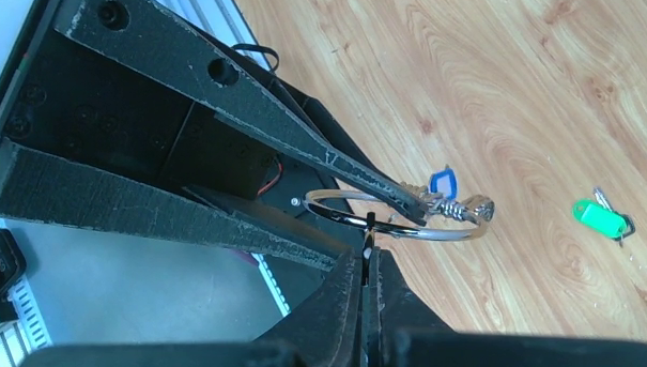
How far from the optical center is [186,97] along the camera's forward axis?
164 mm

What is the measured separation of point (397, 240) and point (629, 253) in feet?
0.727

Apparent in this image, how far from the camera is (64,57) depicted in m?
0.136

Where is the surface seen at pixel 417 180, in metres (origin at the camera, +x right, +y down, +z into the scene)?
(0.100, -0.003, 0.478)

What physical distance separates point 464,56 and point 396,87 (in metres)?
0.078

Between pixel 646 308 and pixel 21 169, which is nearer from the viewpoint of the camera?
pixel 21 169

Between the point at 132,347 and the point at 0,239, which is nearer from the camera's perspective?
the point at 132,347

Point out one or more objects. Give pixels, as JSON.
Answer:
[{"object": "blue-tagged key", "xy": [442, 181]}, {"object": "keyring", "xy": [450, 232]}]

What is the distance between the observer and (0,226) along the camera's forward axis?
705mm

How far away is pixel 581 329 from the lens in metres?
0.407

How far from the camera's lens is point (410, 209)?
0.503 feet

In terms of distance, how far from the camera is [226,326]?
21.71 inches

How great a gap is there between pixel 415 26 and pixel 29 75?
424 mm

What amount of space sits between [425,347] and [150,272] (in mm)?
620

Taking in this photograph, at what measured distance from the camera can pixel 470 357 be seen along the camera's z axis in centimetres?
3.2

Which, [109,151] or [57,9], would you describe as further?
[109,151]

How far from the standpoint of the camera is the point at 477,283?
447 millimetres

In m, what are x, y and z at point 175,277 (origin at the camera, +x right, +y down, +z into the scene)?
(-0.182, 0.118, 0.585)
